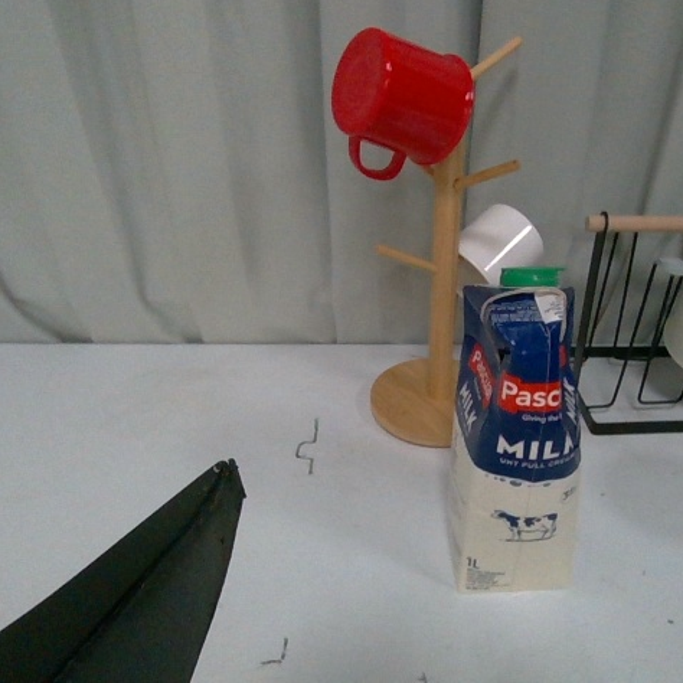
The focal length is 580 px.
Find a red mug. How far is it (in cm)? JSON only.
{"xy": [401, 95], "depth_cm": 34.4}
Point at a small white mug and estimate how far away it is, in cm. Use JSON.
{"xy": [500, 239], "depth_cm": 47.1}
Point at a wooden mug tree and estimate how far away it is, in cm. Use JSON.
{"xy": [414, 394], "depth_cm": 53.2}
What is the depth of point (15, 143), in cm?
48.3
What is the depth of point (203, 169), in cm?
48.8
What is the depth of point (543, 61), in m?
0.450
